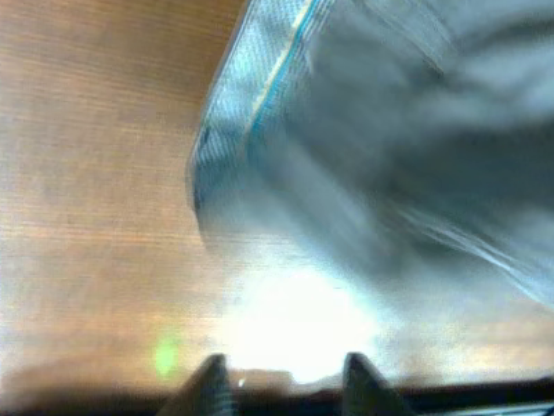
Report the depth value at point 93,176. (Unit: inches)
7.3 in

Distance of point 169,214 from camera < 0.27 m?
yes

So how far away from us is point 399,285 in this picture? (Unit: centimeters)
27.1 cm

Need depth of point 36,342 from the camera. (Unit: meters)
0.236 m

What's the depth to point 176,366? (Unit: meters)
0.274 m

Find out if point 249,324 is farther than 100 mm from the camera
yes

